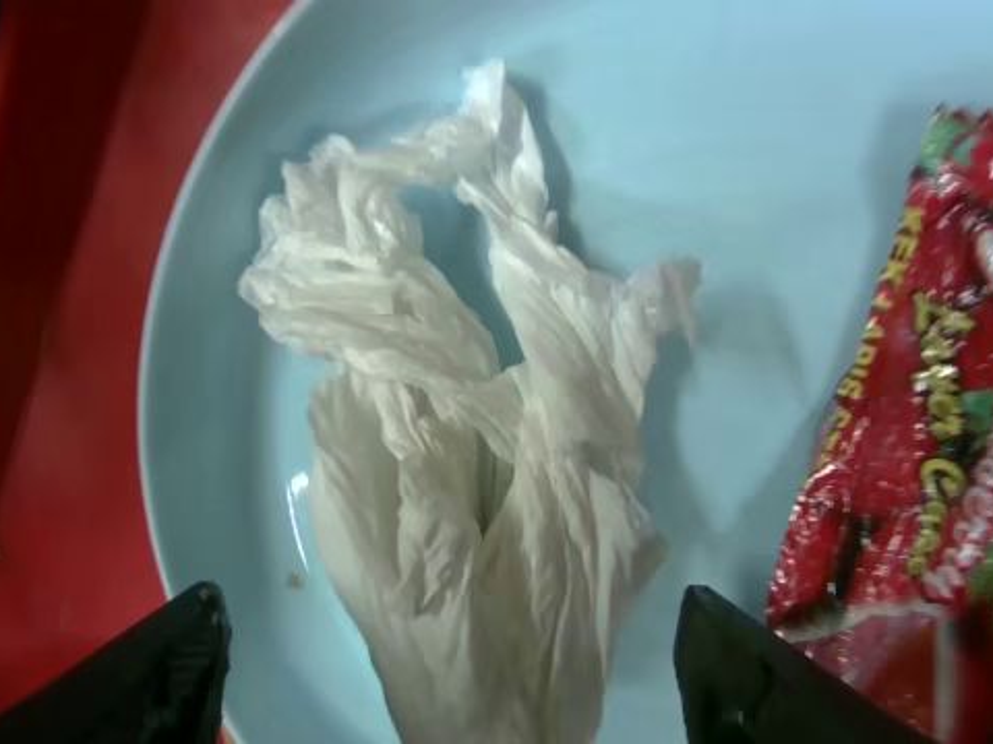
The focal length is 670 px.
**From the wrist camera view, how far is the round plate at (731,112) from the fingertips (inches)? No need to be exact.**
About 3 inches from the round plate at (731,112).

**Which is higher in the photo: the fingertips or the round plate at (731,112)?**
In the photo, the round plate at (731,112) appears higher than the fingertips.

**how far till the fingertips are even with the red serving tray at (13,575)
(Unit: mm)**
Estimated 48 millimetres.

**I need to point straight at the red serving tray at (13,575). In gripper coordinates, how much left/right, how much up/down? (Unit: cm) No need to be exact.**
You'd move 10 centimetres to the left and 4 centimetres down.

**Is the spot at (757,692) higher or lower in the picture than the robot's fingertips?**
In the picture, the spot at (757,692) appears lower than the robot's fingertips.

